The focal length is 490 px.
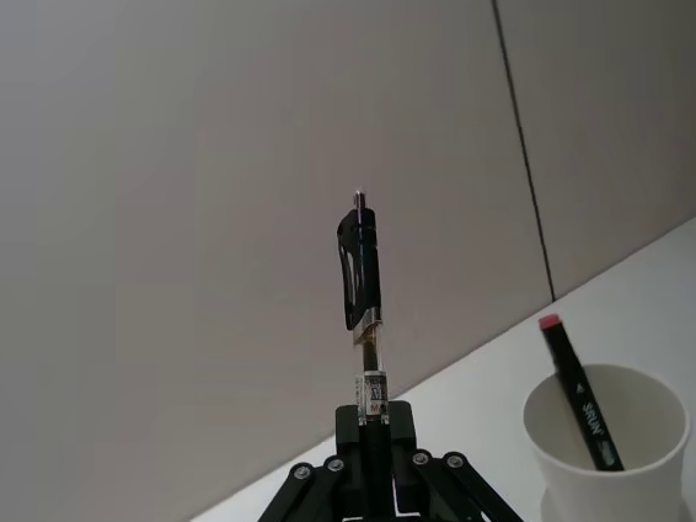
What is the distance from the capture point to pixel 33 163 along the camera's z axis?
13.08 inches

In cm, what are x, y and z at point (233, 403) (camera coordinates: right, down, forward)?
(-10.2, 12.7, 43.3)

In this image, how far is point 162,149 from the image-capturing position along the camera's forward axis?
362mm

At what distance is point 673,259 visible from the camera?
1.791 feet

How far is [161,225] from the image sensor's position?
0.37 m

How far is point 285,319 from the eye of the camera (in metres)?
0.43

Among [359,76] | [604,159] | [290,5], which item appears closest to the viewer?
[290,5]

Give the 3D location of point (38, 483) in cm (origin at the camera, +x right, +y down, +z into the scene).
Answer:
(-24.3, 17.5, 38.2)

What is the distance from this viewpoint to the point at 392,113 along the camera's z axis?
42.6 cm

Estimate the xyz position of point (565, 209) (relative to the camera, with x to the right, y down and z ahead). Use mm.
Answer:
(240, -56, 531)

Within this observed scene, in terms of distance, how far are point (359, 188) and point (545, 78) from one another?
0.23 meters

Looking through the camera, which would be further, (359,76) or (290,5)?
(359,76)

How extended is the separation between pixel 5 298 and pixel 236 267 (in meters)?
0.16

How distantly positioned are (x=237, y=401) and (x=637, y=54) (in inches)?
21.47

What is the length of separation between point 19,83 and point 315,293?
0.27m

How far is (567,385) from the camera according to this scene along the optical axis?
287 millimetres

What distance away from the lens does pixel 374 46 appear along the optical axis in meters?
0.41

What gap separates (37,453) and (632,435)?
16.80 inches

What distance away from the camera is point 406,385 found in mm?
504

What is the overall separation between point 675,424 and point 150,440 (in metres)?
0.38

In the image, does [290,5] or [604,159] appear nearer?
[290,5]

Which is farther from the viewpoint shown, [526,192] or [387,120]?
[526,192]

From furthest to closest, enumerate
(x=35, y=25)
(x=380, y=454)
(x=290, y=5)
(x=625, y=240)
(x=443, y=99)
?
(x=625, y=240) > (x=443, y=99) > (x=290, y=5) > (x=35, y=25) > (x=380, y=454)
